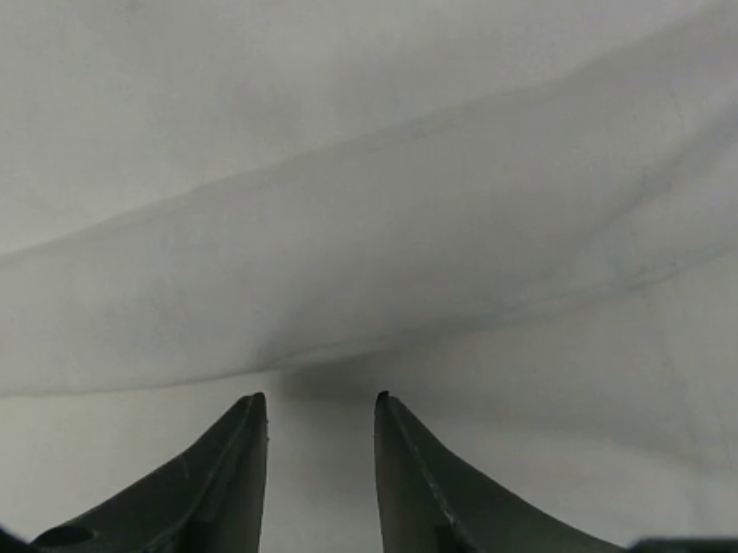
Query: Order the spot at [390, 372] and the spot at [593, 33] by distance to the camera: which is closest?
Result: Looks like the spot at [593, 33].
Query: Between the spot at [390, 372] and the spot at [547, 256], how far is it?
Result: It comes to 4.4 cm.
Query: Let me know the depth of the spot at [527, 395].
Result: Maybe 15.6 cm.
Query: Give the depth of the spot at [139, 256] relative to the camera.
Result: The camera is 15.0 cm from the spot at [139, 256].
Query: Let me know the depth of the spot at [229, 156].
Result: Depth: 14.2 cm.
Query: In the actual world, the spot at [593, 33] is how far from the spot at [229, 156]?
Result: Just about 7.4 cm.
